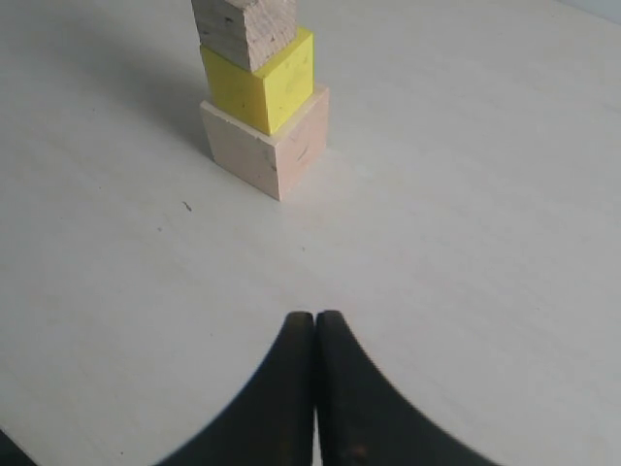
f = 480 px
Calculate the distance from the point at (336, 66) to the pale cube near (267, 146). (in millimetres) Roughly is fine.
200
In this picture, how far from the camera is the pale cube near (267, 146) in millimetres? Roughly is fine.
381
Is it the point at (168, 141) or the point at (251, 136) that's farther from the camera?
point at (168, 141)
